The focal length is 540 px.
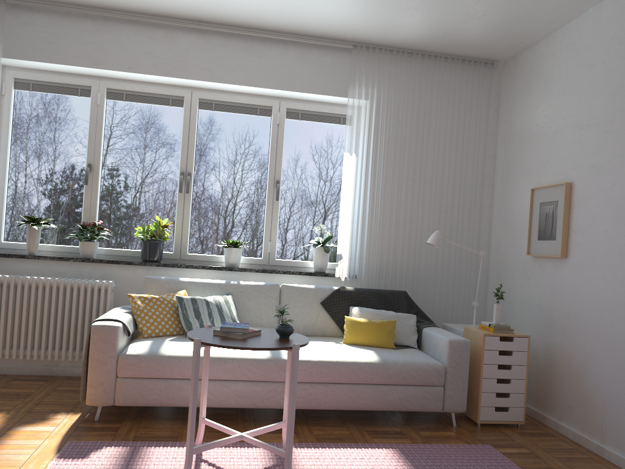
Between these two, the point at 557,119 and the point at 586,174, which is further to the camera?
the point at 557,119

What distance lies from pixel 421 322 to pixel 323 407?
1193 millimetres

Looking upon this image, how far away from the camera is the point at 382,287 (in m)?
4.64

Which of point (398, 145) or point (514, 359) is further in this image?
point (398, 145)

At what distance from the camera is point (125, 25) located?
434 centimetres

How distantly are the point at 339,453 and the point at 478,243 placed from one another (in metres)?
2.47

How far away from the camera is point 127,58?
4.35 meters

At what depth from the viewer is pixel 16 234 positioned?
446cm

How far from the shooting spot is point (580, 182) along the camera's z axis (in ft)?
12.1

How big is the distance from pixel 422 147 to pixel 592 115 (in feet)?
4.61

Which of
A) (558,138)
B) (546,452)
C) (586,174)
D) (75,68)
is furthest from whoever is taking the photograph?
(75,68)

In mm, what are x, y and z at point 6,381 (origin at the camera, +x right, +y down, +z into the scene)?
(-2267, 1017, 4007)

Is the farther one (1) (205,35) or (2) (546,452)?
(1) (205,35)

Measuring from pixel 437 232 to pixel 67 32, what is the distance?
3.32 meters

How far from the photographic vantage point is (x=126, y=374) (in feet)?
10.7

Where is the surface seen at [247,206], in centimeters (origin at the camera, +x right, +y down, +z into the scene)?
(-57, -33, 477)

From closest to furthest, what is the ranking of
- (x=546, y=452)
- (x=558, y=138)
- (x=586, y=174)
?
(x=546, y=452)
(x=586, y=174)
(x=558, y=138)

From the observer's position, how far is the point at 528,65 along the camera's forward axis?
4.44 meters

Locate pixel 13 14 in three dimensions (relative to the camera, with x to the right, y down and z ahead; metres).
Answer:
(-2.33, -1.78, 4.21)

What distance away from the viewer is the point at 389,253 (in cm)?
466

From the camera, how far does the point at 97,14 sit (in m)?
4.25

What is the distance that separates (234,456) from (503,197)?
315cm

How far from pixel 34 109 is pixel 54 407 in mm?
2461
